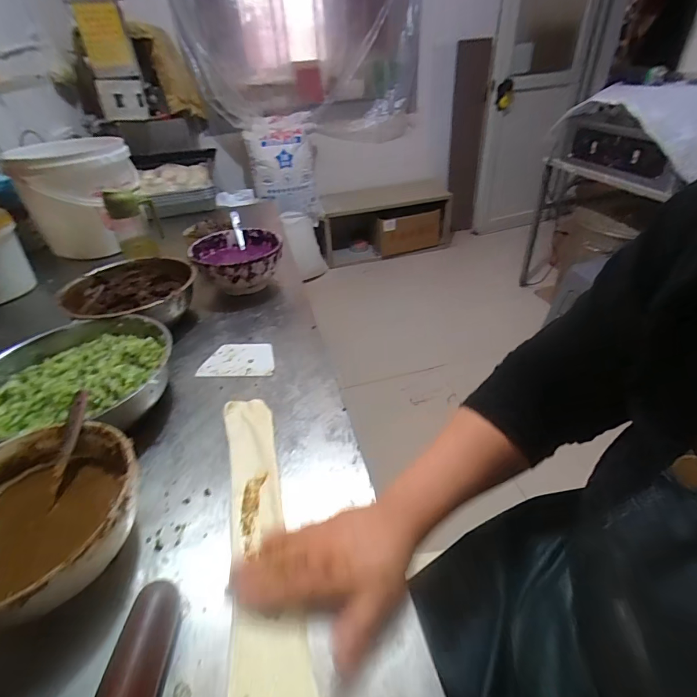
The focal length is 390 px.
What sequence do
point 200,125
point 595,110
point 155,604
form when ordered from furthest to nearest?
point 200,125 → point 595,110 → point 155,604

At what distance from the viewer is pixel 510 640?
1.059ft

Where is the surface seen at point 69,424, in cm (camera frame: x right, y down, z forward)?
(-28.6, 7.7, 40.1)

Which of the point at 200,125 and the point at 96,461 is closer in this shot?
the point at 96,461

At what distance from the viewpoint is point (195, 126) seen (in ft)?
7.387

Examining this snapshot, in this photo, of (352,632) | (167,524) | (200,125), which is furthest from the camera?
(200,125)

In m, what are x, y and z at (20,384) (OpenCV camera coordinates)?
(-0.429, 0.047, 0.513)

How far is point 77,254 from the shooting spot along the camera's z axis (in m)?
1.038

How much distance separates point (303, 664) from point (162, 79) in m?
2.434

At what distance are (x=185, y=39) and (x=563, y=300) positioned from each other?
235.3cm

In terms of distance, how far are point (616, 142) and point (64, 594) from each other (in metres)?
2.242

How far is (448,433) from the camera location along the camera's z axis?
370mm

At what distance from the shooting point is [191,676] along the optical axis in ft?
0.988

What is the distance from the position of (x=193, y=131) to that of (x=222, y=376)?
2.254 metres

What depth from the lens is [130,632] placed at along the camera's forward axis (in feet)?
1.004

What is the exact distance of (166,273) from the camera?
0.787 meters

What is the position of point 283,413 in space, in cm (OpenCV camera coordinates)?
(-8.5, 8.5, 51.3)

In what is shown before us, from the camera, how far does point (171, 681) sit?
0.299 meters

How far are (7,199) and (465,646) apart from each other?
1294 millimetres

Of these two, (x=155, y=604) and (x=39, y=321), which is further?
(x=39, y=321)

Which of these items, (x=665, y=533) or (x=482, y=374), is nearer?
(x=665, y=533)

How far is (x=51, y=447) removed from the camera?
16.04 inches

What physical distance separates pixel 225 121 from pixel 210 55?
311 millimetres
